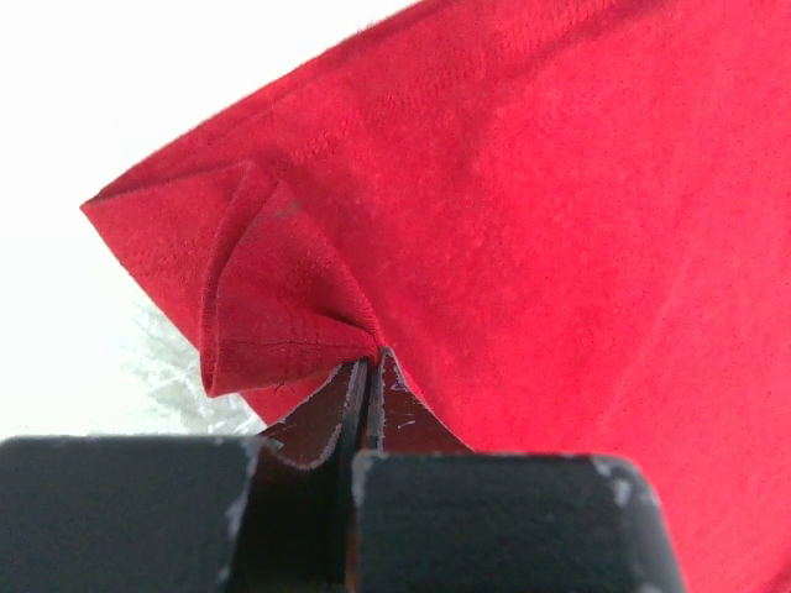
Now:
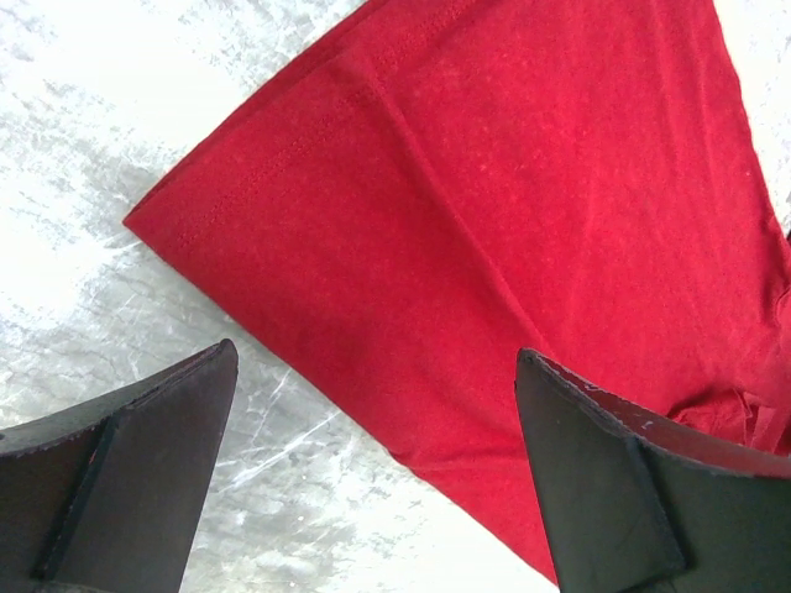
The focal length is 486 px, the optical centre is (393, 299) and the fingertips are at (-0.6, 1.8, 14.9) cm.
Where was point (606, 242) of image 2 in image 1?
[679, 331]
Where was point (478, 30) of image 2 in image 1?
[595, 48]
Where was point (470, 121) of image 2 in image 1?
[557, 160]
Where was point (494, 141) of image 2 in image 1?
[580, 190]
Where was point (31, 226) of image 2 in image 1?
out of view
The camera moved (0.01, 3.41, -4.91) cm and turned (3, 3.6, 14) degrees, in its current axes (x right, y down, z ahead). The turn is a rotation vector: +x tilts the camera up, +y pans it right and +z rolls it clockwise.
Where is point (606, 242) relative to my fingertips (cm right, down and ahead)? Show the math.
Same point in image 1: (679, 331)
Lens distortion: small
Corrected for the turn = (679, 331) rotated by (-3, -3.6, -14) degrees = (642, 291)
Disparity in y = 291 − 242 = 49 px
Pixels from centre = 291 − 299 = -8 px
Depth = (focal length × move down − pixels from centre × move ahead) ÷ disparity = (486 × 3.41 − (-8) × (-4.91)) ÷ 49 = (1657.26 − 39.28) ÷ 49 = 1617.98 ÷ 49 = 33.0 cm
Right of the camera = (x − centre x) × depth ÷ focal length = (606 − 393) × 33.0 ÷ 486 = 14.5 cm
Down from the camera = (y − centre y) × depth ÷ focal length = (242 − 299) × 33.0 ÷ 486 = -3.9 cm
Offset = (right, down, depth) − fingertips = (14.5, -3.9, 33.0) − (-0.6, 1.8, 14.9) = (15.1, -5.7, 18.1) cm
Between the fingers? no
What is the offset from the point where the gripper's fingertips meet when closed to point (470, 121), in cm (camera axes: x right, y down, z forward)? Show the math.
Same point in image 1: (557, 160)
Lens distortion: small
Corrected for the turn = (557, 160) rotated by (-3, -3.6, -14) degrees = (488, 158)
Disparity in y = 158 − 121 = 37 px
Pixels from centre = 158 − 299 = -141 px
Depth = (focal length × move down − pixels from centre × move ahead) ÷ disparity = (486 × 3.41 − (-141) × (-4.91)) ÷ 37 = (1657.26 − 692.31) ÷ 37 = 964.95 ÷ 37 = 26.1 cm
Right of the camera = (x − centre x) × depth ÷ focal length = (470 − 393) × 26.1 ÷ 486 = 4.1 cm
Down from the camera = (y − centre y) × depth ÷ focal length = (121 − 299) × 26.1 ÷ 486 = -9.6 cm
Offset = (right, down, depth) − fingertips = (4.1, -9.6, 26.1) − (-0.6, 1.8, 14.9) = (4.7, -11.4, 11.2) cm
Between the fingers? no
